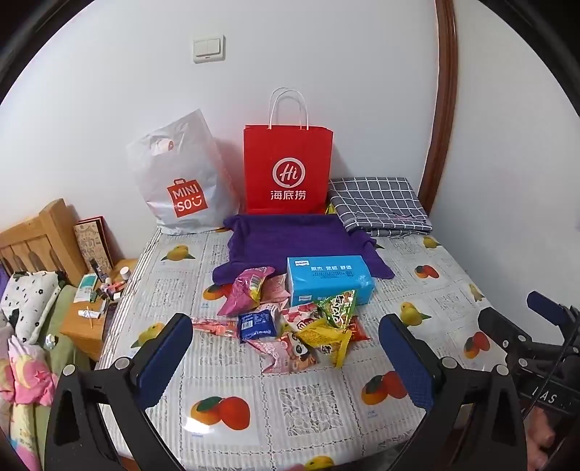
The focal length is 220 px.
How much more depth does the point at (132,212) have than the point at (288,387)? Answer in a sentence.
The additional distance from the camera to the point at (132,212), beyond the point at (288,387), is 37.0 centimeters.
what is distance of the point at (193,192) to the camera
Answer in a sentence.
Looking through the camera, the point at (193,192) is about 51.4 centimeters away.
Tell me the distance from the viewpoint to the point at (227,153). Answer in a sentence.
The camera sees the point at (227,153) at a depth of 60.0 centimeters.
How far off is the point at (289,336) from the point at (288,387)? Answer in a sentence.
The point at (288,387) and the point at (289,336) sit about 8.1 centimeters from each other.
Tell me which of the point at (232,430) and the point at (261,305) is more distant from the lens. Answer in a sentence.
Checking the point at (232,430) against the point at (261,305), the farther from the camera turns out to be the point at (261,305).
